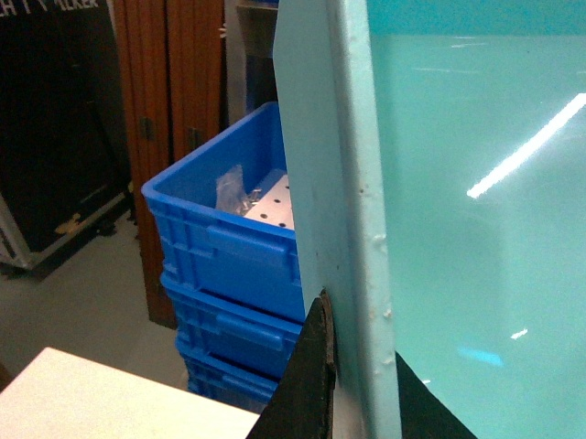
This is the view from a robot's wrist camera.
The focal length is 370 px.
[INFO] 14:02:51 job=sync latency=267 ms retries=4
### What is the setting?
It is an indoor space with a pale tabletop in front and storage crates behind it.

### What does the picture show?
A pale green, glossy panel with a rounded edge stands close to the camera, with stacked plastic crates, a wooden post and a pale tabletop behind it.

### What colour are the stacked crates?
Blue

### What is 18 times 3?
54

### How much depth separates point <558, 272> from point <200, 93>? In mm, please. A rough figure will do. Answer in a sentence.
I'd say 630 millimeters.

### From the camera, how far is the spot seen at <475, 228>? In mm, please. A rough figure will do. Tell me briefly.
Around 166 millimeters.

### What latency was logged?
The logged latency was 267 ms.

